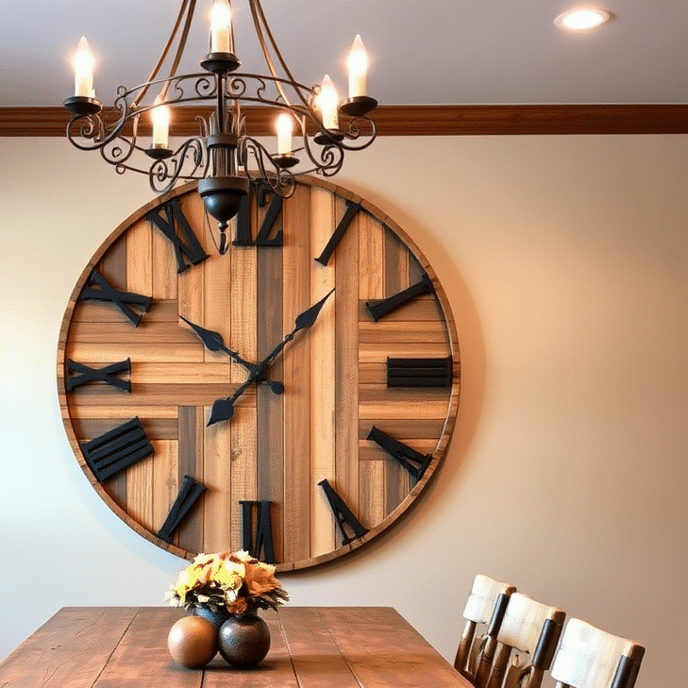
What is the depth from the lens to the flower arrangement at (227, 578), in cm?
283.2
